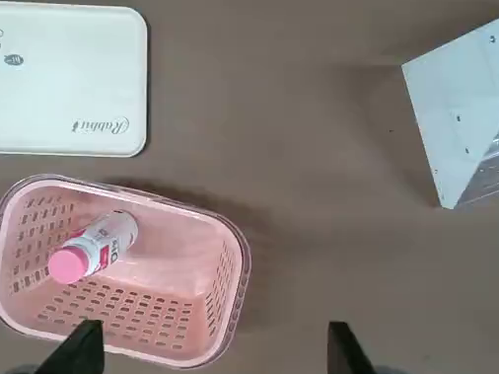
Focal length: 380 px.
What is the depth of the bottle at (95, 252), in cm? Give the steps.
Real span ≈ 5.2 cm
Opposite edges: (81, 230), (105, 266)
Apparent span = sqrt((105 - 81)^2 + (266 - 230)^2) = 43 px
Depth = focal length * real span / apparent span = 380 * 5.2 / 43 = 46.0 cm
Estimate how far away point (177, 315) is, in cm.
57.0
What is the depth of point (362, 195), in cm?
61.7
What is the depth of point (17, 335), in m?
0.633
